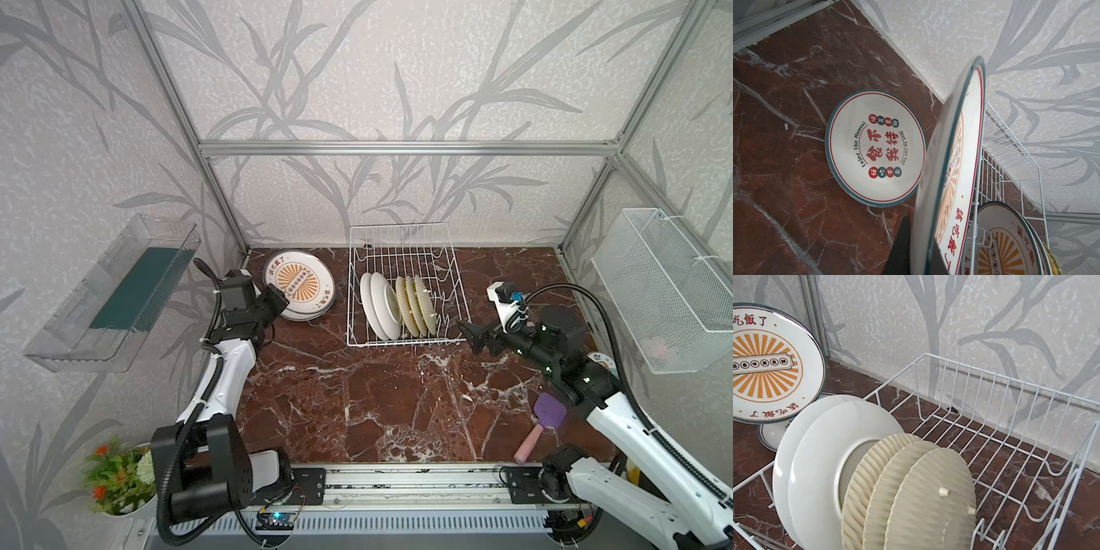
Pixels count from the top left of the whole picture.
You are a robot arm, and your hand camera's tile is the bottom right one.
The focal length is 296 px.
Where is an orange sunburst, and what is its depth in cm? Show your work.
Position in the image: (752, 363)
Edge pixels: (759, 330), (759, 401)
Apparent size = 401 - 330 = 71 px
Physical size ~ 11.0 cm
Distance from the camera = focal length * physical size / apparent size = 296 * 11.0 / 71 = 45.9 cm
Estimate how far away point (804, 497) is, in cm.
31.2
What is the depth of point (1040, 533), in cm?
43.5
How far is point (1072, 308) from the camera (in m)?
0.46
